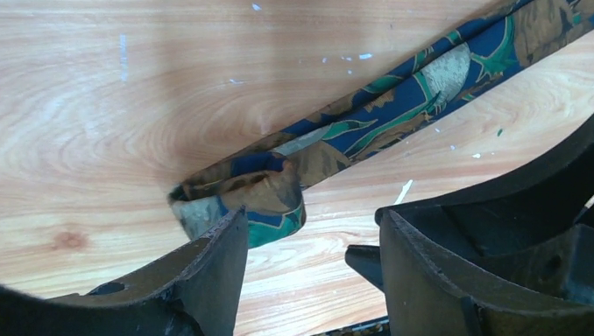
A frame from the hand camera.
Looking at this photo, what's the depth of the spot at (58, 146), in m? 0.195
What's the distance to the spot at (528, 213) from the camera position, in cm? 14.1
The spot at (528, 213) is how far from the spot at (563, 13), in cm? 18.0
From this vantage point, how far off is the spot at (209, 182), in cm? 21.1
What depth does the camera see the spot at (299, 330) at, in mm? 292
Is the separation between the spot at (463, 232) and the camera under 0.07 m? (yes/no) No.
